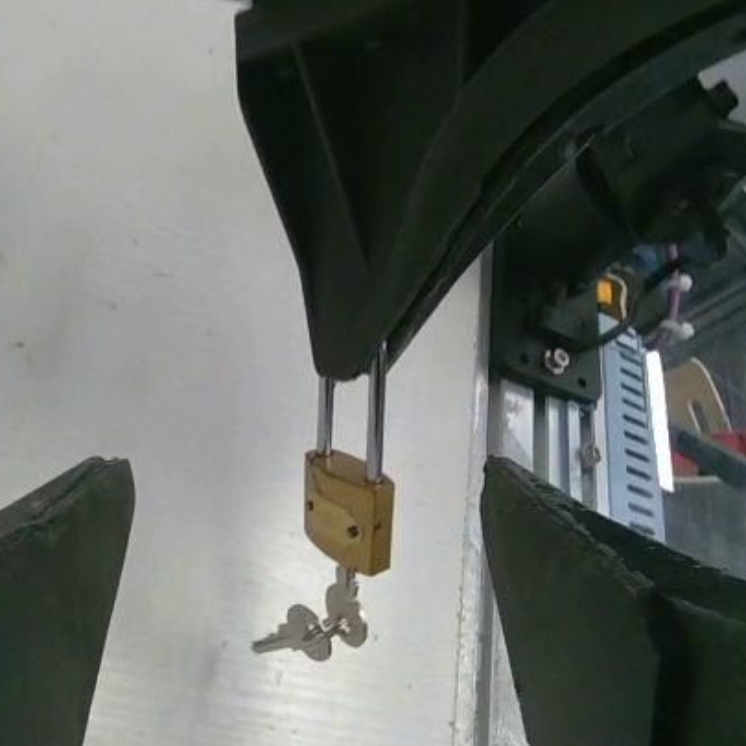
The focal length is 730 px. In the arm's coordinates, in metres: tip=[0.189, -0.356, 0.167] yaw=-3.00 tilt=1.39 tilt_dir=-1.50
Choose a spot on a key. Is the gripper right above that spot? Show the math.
Key: pixel (304, 636)
Spot straight below the gripper: (157, 609)
Error right in the picture ≈ 0.035 m
Error up in the picture ≈ -0.016 m
Picture right, in the arm's axes = (cos(yaw), sin(yaw)) = (cos(-3.00), sin(-3.00)) = (-0.990, -0.141)
Picture up, in the arm's axes = (-sin(yaw), cos(yaw)) = (0.141, -0.990)
Move = error right × picture right + error up × picture up = 0.035 × (-0.990, -0.141) + (-0.016) × (0.141, -0.990) = (-0.037, 0.011) m
Target = tip + move = (0.189, -0.356) + (-0.037, 0.011) = (0.152, -0.345) m
Distance to move = √((-0.037)² + 0.011²) = 0.039 m
Lined up (within 0.02 m)? 0.039 ≥ 0.02, so no
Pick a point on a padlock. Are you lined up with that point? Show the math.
Padlock: pixel (349, 490)
Spot straight below the gripper: (157, 609)
Error right in the picture ≈ 0.026 m
Error up in the picture ≈ 0.011 m
Picture right, in the arm's axes = (cos(yaw), sin(yaw)) = (cos(-3.00), sin(-3.00)) = (-0.990, -0.141)
Picture up, in the arm's axes = (-sin(yaw), cos(yaw)) = (0.141, -0.990)
Move = error right × picture right + error up × picture up = 0.026 × (-0.990, -0.141) + 0.011 × (0.141, -0.990) = (-0.024, -0.015) m
Target = tip + move = (0.189, -0.356) + (-0.024, -0.015) = (0.165, -0.371) m
Distance to move = √((-0.024)² + (-0.015)²) = 0.028 m
Lined up (within 0.02 m)? 0.028 ≥ 0.02, so no
